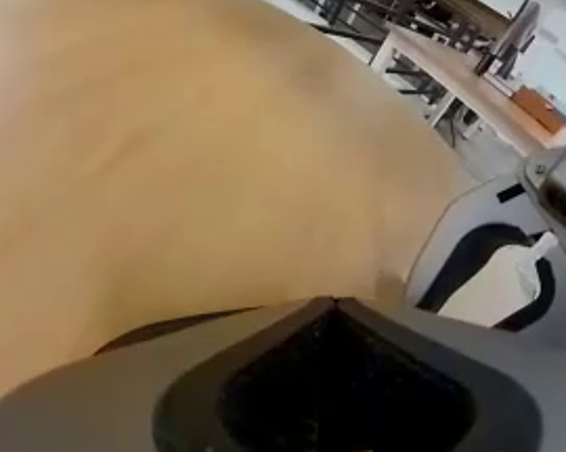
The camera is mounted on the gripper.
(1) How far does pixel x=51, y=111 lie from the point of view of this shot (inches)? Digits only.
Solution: 8.0
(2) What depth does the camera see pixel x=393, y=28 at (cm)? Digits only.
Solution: 104.2
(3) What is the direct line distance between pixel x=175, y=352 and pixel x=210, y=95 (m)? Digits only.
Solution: 0.269
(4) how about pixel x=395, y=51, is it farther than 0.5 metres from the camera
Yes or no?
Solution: Yes.
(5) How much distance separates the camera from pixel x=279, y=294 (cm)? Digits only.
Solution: 19.9
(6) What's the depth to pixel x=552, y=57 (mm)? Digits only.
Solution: 3592
